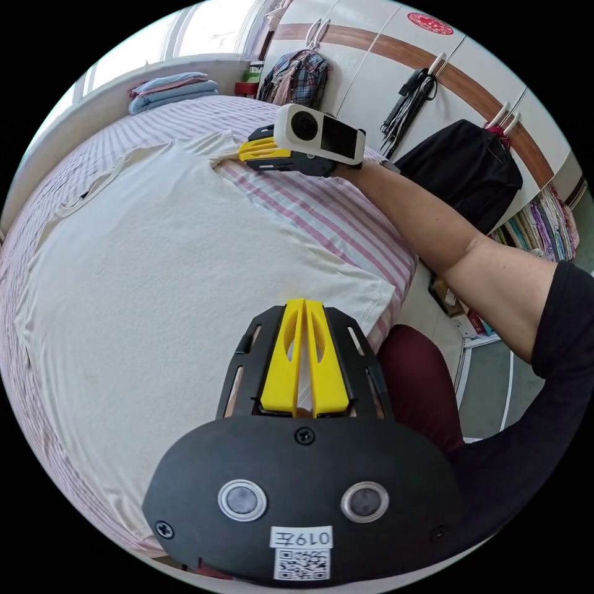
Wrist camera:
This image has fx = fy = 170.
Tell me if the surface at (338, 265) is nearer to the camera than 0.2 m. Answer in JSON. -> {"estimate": false}
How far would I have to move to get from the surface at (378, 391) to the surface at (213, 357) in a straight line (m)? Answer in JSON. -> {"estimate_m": 0.168}
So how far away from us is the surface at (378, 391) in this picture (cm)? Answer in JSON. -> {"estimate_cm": 6.6}
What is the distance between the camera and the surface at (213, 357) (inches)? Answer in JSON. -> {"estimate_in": 6.8}
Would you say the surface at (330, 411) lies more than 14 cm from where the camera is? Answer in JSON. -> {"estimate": false}
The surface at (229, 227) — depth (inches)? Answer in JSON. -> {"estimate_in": 9.4}
